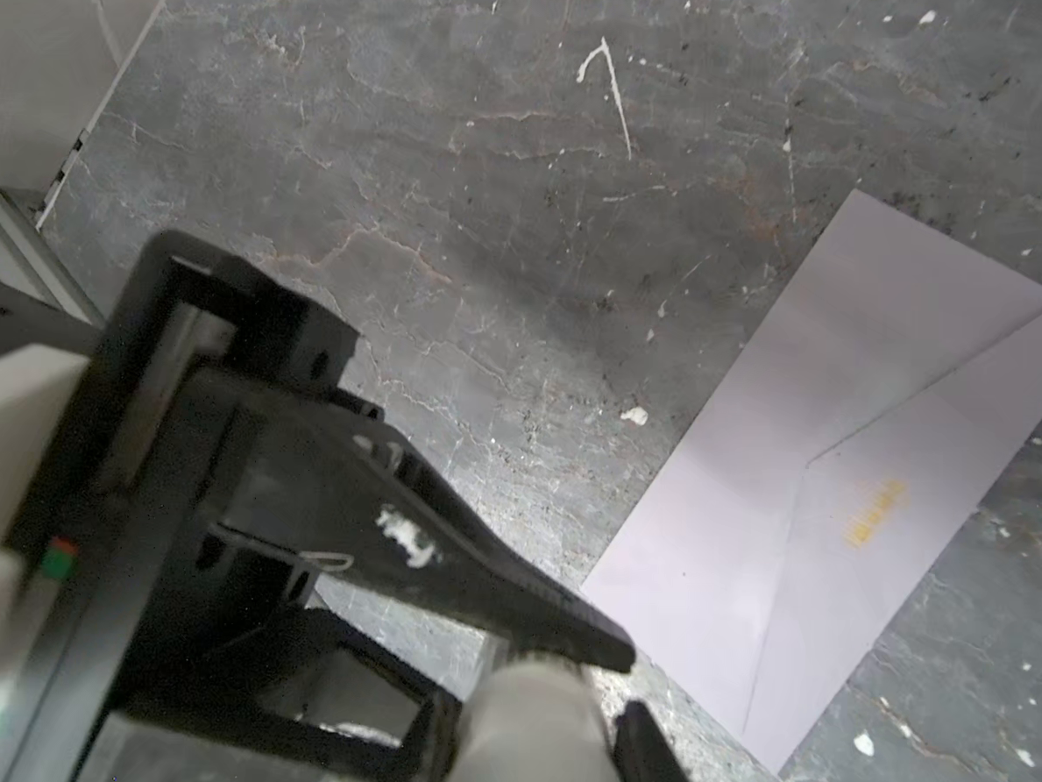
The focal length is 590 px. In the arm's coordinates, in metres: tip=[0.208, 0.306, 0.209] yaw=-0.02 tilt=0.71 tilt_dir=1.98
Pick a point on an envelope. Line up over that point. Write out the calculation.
Envelope: pixel (898, 375)
Going straight down, the gripper lands at: (530, 725)
Offset right in the picture ≈ 0.101 m
Offset up in the picture ≈ 0.082 m
Picture right, in the arm's axes = (cos(yaw), sin(yaw)) = (cos(-0.02), sin(-0.02)) = (1.000, -0.020)
Picture up, in the arm's axes = (-sin(yaw), cos(yaw)) = (0.020, 1.000)
Move = offset right × picture right + offset up × picture up = 0.101 × (1.000, -0.020) + 0.082 × (0.020, 1.000) = (0.103, 0.080) m
New position = tip + move = (0.208, 0.306) + (0.103, 0.080) = (0.311, 0.386) m
Distance to move = √(0.103² + 0.080²) = 0.130 m
Lined up already (within 0.02 m)? 0.130 ≥ 0.02, so no
